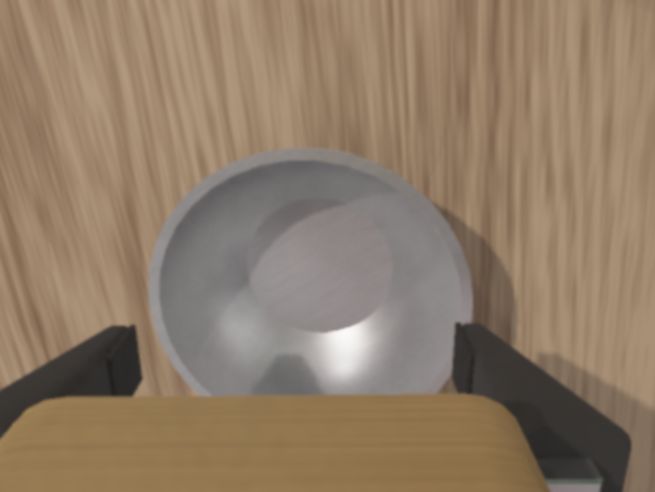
1. How far am I from the bowl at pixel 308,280, measured at the fingertips (centimeters)?
Roughly 5.6 cm
2. Pixel 387,260: lateral and vertical shift needed to align the TCP (centimeters)?
2.5 cm to the right / 0.4 cm up
3. Calculate the tool-frame translation, excluding approach, that aligns the gripper with pixel 343,201. (Unit: centimeters)
1.1 cm to the right / 2.3 cm up
